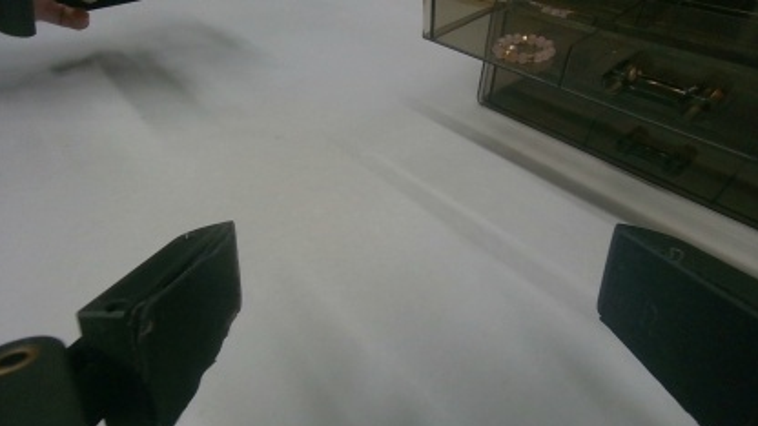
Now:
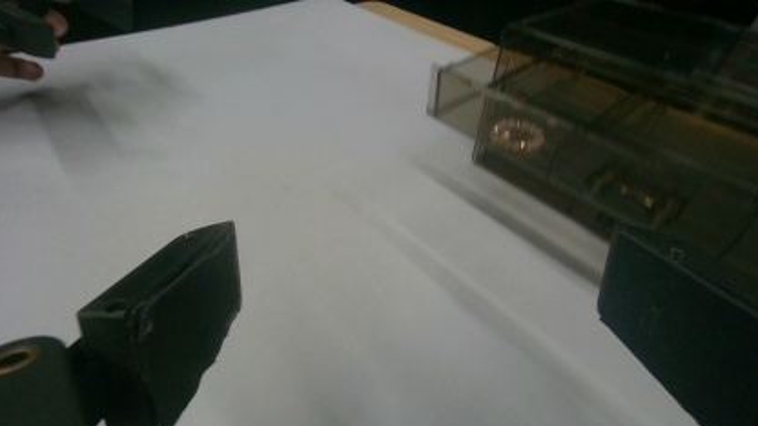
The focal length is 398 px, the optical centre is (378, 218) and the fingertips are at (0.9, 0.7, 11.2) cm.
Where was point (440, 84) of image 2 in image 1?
[434, 3]
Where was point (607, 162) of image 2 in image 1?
[628, 58]
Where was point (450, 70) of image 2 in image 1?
out of view
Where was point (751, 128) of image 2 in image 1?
out of view
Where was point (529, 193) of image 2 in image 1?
[541, 133]
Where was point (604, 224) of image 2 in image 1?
[626, 152]
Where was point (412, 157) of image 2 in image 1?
[412, 102]
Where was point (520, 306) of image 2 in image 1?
[534, 241]
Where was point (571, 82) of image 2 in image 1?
out of view
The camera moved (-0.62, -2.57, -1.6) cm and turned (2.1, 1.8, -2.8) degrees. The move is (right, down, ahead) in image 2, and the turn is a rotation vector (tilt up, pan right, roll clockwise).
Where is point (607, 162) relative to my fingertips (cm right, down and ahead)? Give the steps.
In image 1: (628, 58)
Lens distortion: small
Corrected for the turn = (628, 58) rotated by (-2.1, -1.8, 2.8) degrees = (615, 89)
Shift in y = 89 - 162 = -73 px
Pixels from centre = 89 - 218 = -129 px
Depth = (focal length · move down - pixels from centre · move ahead) / shift = (398 · (-2.57) - (-129) · (-1.6)) / (-73) = (-1022.86 - 206.4) / (-73) = -1229.26 / (-73) = 16.8 cm
Right of the camera = (x - centre x) · depth / focal length = (607 - 378) · 16.8 / 398 = 9.7 cm
Down from the camera = (y - centre y) · depth / focal length = (162 - 218) · 16.8 / 398 = -2.4 cm
From the fingertips = (right, down, depth) - fingertips = (9.7, -2.4, 16.8) - (0.9, 0.7, 11.2) = (8.8, -3.1, 5.6) cm
Between the fingers? no
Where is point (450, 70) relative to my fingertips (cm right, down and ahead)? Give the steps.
In image 1: out of view, so can't triangulate
Estimated depth ≈ 20.9 cm
Right of the camera = (x - centre x) · depth / focal length = (450 - 378) · 20.9 / 398 = 3.8 cm
Down from the camera = (y - centre y) · depth / focal length = (70 - 218) · 20.9 / 398 = -7.8 cm
From the fingertips = (right, down, depth) - fingertips = (3.8, -7.8, 20.9) - (0.9, 0.7, 11.2) = (2.9, -8.5, 9.7) cm
Between the fingers? no
